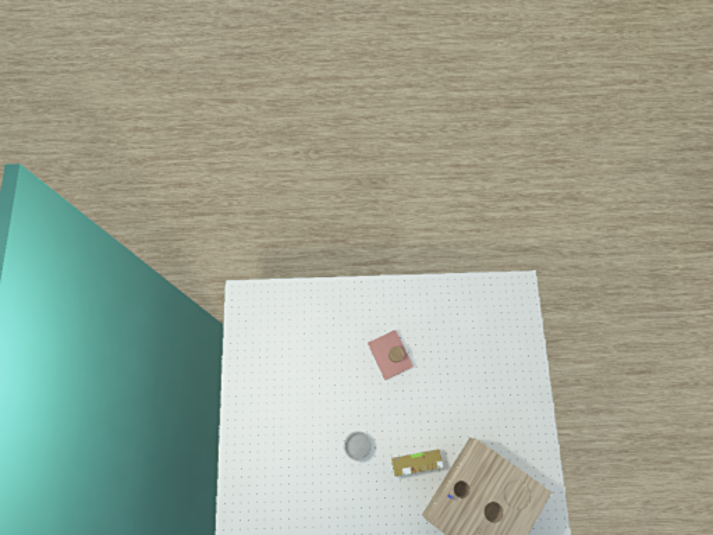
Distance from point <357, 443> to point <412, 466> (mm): 123 mm
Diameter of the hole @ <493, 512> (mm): 38 mm
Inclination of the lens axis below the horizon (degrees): 73°
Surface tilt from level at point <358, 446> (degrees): 1°
